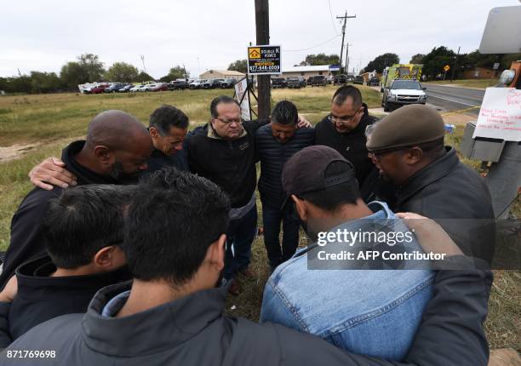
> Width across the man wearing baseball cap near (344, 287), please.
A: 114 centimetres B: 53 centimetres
B
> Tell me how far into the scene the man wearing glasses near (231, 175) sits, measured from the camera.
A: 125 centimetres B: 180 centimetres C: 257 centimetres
C
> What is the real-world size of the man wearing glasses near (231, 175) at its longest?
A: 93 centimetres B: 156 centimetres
B
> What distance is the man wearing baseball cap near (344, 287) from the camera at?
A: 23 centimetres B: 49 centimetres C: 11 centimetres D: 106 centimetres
D
